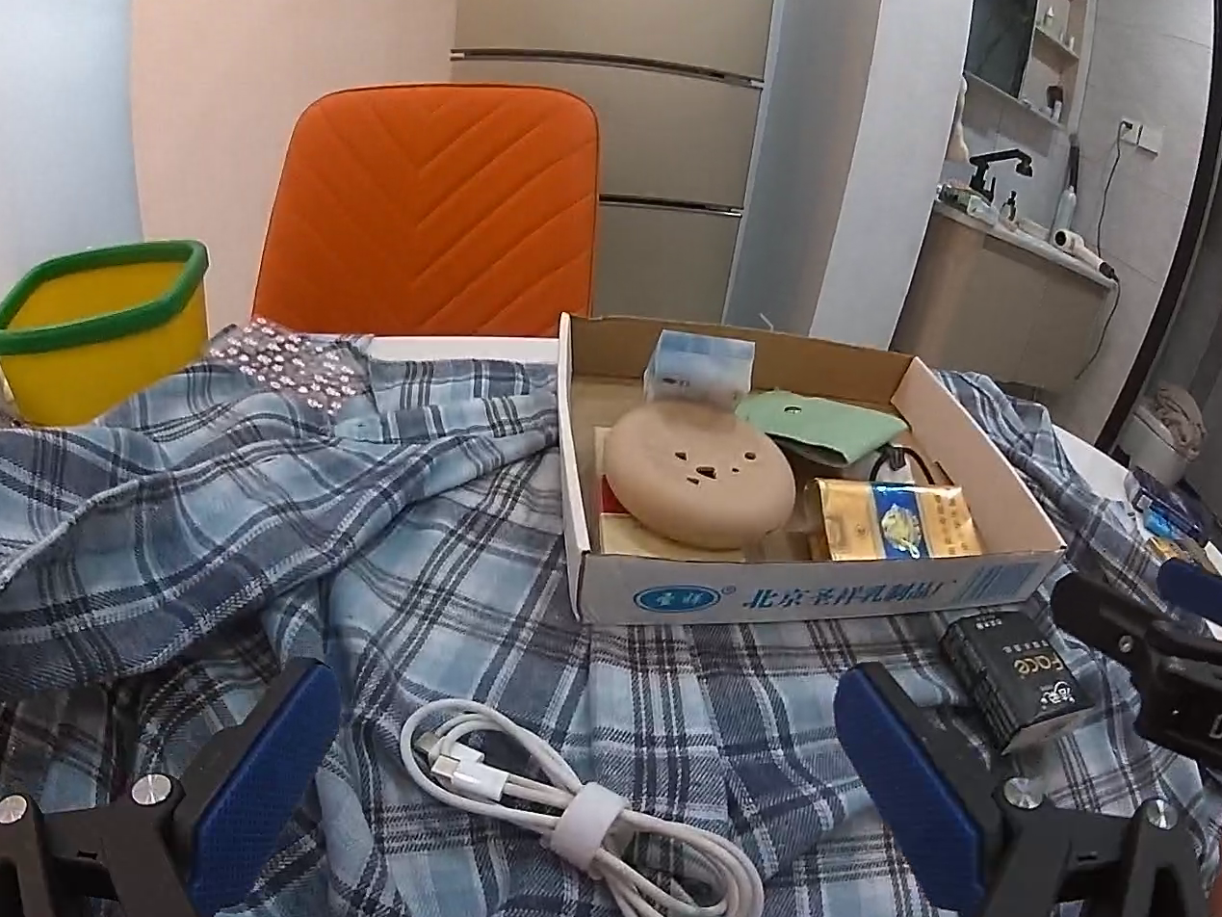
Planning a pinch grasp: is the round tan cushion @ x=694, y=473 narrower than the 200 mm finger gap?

yes

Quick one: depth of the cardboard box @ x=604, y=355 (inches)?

about 13.3 in

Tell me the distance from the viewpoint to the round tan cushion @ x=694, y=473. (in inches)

about 8.9 in

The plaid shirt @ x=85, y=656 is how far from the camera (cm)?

about 10.8 cm

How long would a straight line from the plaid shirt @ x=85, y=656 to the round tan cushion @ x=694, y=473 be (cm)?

about 21.5 cm

